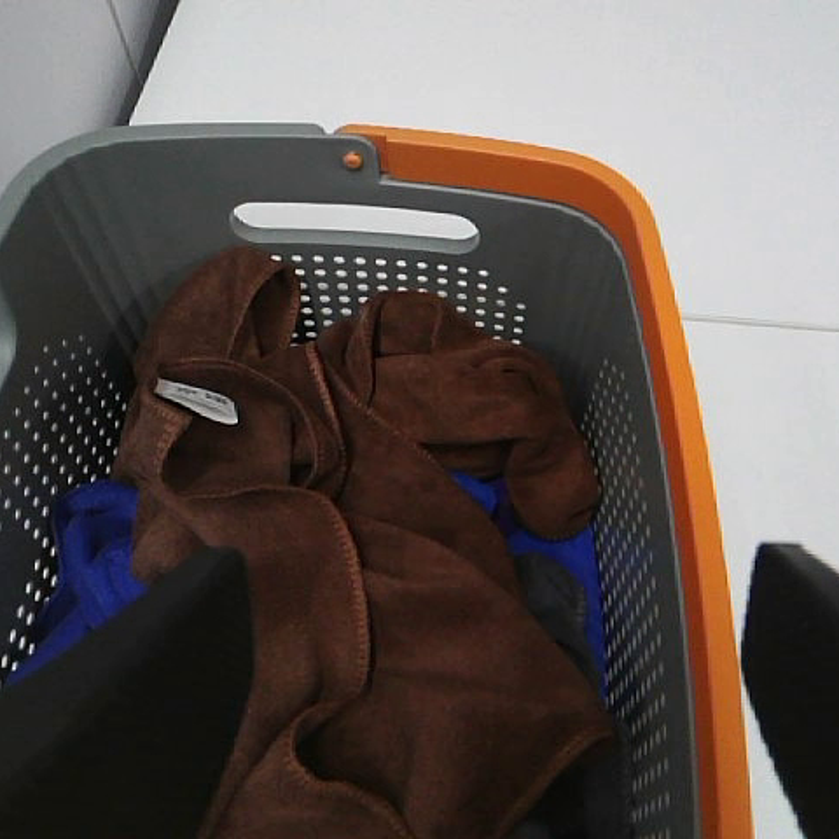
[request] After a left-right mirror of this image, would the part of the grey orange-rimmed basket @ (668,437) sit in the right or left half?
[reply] Left.
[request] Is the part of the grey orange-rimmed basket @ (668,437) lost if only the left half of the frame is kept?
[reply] Yes.
